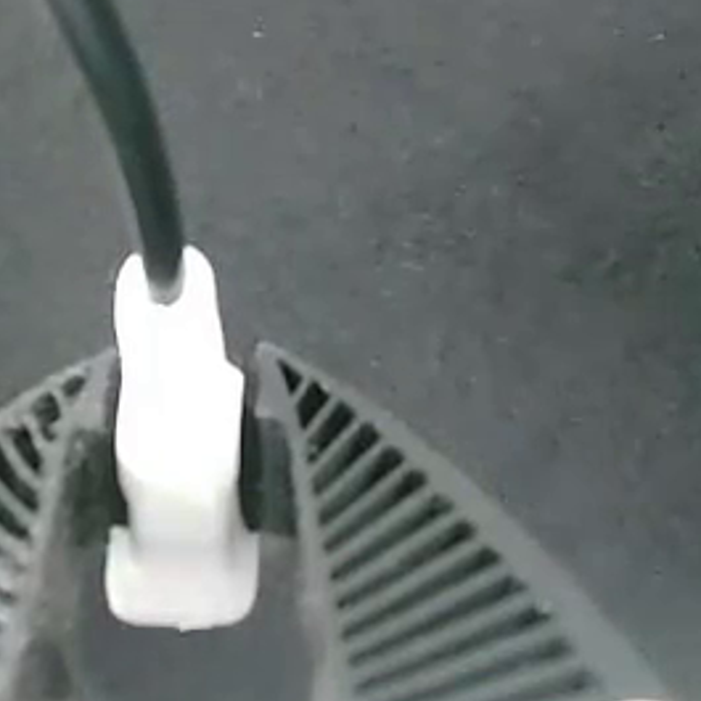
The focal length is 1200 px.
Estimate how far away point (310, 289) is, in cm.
24.4
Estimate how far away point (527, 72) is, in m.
0.248
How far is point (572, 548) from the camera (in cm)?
21.1
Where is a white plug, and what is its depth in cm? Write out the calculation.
Location: (170, 432)
Opposite edges: (115, 440), (239, 440)
Size in pixels = 239 - 115 = 124 px
True size: about 1.3 cm
Distance = focal length * true size / size in pixels = 1200 * 1.3 / 124 = 12.6 cm
